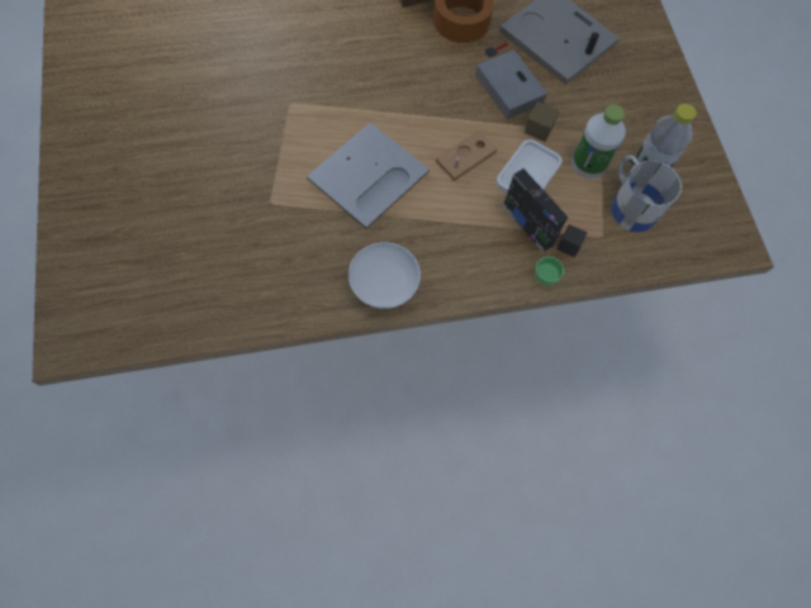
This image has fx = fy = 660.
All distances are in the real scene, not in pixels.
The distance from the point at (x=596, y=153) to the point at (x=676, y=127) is 5.0 inches.
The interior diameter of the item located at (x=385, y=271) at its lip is 4.4 inches.
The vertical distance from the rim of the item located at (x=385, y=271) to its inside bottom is 0.9 inches.
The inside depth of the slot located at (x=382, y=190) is 0.3 inches.
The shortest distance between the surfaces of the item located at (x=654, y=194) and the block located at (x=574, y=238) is 3.0 inches.
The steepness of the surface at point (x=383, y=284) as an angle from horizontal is 0 deg.
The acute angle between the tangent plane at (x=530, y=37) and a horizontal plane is 1 deg.
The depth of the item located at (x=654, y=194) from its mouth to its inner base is 3.5 inches.
